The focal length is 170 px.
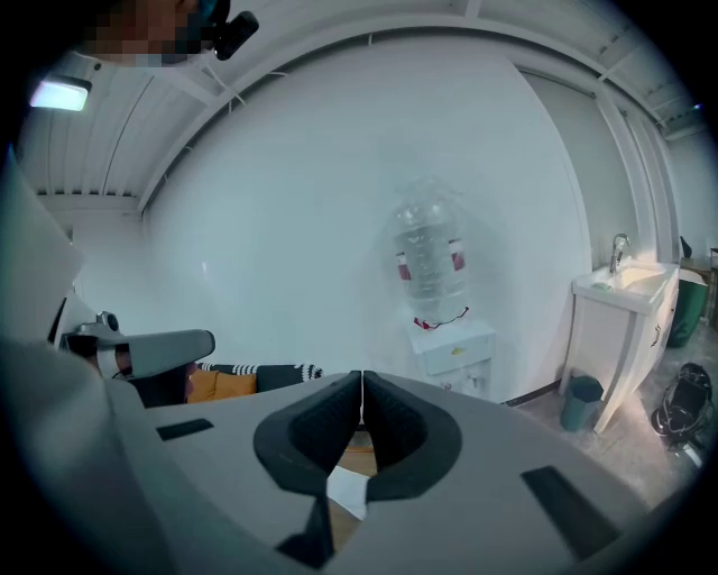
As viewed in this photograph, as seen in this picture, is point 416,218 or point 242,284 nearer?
point 416,218

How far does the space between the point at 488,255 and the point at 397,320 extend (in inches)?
21.52

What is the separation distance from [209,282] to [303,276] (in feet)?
2.926

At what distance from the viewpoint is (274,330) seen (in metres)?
1.002

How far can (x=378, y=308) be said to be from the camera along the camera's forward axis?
84.4 centimetres

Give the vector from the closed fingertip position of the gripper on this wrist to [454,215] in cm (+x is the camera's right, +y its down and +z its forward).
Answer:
(32.6, -30.9, 40.8)

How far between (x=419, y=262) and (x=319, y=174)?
2.312 feet

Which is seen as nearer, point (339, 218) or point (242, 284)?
point (339, 218)

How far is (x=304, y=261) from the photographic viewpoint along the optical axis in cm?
87.8

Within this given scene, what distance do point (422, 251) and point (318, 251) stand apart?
0.545 m

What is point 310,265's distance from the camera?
0.876 m

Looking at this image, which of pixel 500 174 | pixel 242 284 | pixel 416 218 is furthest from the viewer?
pixel 242 284

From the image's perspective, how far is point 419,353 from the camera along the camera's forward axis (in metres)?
0.527

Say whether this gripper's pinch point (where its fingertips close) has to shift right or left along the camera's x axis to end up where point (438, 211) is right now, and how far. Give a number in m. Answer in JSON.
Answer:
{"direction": "right", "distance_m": 0.253}

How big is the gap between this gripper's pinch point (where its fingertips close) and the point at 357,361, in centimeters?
89.6

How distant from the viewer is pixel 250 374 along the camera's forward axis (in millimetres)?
1043

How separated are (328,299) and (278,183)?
28.87 inches

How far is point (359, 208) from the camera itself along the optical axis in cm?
77.4

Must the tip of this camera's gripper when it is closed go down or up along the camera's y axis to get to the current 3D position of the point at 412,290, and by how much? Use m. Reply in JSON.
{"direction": "up", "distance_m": 0.050}

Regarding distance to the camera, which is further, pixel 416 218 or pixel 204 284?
pixel 204 284

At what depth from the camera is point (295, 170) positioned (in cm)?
79.8

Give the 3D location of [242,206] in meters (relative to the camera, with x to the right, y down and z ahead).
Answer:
(-0.774, -0.540, 0.901)

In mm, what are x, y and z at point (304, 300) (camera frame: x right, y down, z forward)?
(-323, 62, 919)

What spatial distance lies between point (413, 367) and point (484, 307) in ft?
1.605

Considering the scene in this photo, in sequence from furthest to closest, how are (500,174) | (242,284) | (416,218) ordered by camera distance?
1. (242,284)
2. (500,174)
3. (416,218)

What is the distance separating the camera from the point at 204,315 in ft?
3.714

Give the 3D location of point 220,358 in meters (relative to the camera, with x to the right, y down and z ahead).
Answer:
(-1.269, 0.622, 1.193)
